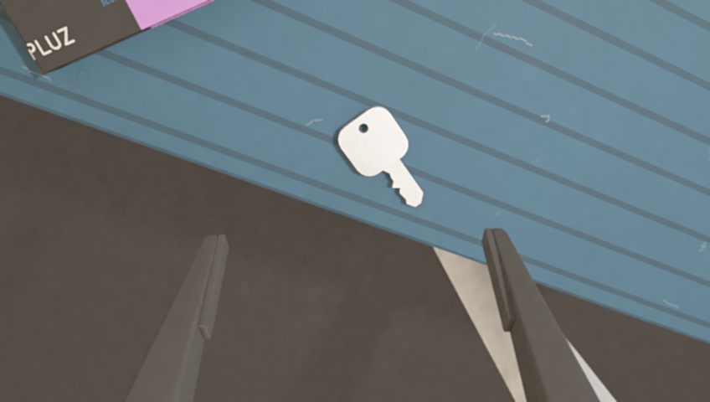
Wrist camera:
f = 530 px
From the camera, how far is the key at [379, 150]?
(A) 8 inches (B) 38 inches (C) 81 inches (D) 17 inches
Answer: A
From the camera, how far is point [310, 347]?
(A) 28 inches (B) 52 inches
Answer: B
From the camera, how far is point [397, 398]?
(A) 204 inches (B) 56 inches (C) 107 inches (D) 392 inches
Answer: B
